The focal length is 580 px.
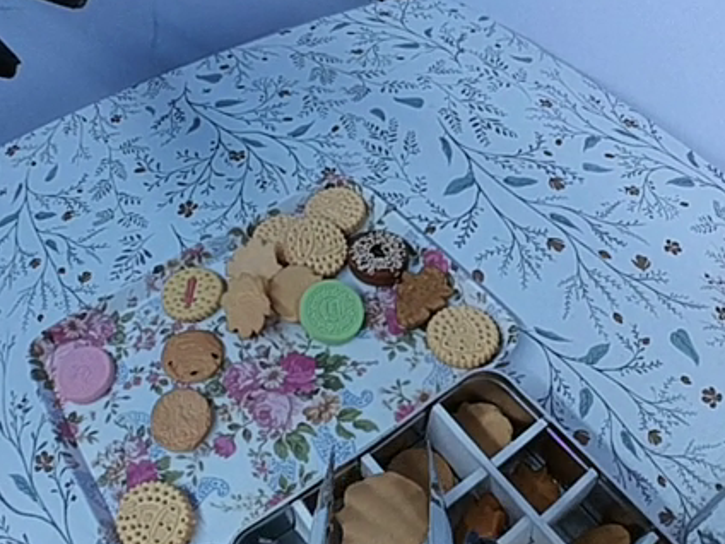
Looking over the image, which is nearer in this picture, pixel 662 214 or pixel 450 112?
pixel 662 214

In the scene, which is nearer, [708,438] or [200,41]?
[708,438]

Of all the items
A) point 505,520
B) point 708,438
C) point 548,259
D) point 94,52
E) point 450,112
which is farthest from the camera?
point 94,52

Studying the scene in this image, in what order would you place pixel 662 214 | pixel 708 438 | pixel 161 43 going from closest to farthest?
pixel 708 438 < pixel 662 214 < pixel 161 43

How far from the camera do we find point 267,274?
0.405 metres

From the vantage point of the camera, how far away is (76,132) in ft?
1.830

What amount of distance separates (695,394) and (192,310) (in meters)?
0.361

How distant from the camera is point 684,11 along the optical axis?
469 millimetres

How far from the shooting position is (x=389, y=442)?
0.299 metres

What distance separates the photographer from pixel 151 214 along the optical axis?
1.557ft

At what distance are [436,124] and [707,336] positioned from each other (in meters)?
0.313

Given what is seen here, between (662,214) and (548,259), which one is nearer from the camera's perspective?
(548,259)

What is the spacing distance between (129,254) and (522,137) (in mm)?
371

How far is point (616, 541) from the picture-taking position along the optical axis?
10.50 inches

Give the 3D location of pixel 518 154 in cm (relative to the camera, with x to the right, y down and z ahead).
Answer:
(14.4, -10.8, 51.8)

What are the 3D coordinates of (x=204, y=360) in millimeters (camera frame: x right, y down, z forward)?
(-104, 58, 373)

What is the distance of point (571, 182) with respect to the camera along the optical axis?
49.5cm

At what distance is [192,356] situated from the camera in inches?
14.74

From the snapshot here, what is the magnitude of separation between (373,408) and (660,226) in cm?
29.9

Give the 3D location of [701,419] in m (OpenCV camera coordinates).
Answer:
(0.233, 0.102, 0.346)

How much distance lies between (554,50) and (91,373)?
0.598 m

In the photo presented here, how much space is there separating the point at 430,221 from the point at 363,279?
3.33 inches

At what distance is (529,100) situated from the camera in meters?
0.576
